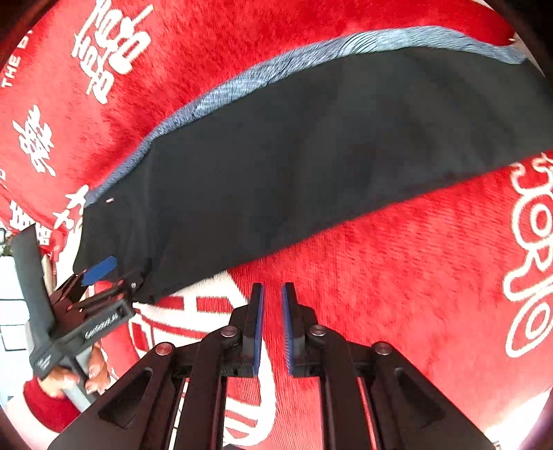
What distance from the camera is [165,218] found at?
0.214 m

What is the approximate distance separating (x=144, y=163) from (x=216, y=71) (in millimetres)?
158

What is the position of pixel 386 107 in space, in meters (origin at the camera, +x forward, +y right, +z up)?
(0.130, 0.093, 0.102)

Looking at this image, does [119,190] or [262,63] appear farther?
[119,190]

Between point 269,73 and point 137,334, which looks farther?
point 137,334

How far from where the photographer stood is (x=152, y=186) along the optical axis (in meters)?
0.225

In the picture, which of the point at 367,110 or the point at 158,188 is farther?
the point at 158,188

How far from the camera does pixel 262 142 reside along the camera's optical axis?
0.176m

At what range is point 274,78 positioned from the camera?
16.7 centimetres

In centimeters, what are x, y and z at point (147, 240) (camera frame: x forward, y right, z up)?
(22.5, -15.0, -0.8)

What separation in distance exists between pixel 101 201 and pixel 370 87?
44.7 centimetres

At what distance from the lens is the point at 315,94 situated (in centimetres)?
15.4

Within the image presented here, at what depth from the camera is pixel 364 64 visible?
13.2cm

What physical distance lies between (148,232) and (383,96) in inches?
11.11

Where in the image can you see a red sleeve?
(50, 407)

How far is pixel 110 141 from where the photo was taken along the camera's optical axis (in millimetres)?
266

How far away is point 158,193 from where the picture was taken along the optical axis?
220 mm

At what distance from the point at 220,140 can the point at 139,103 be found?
170mm
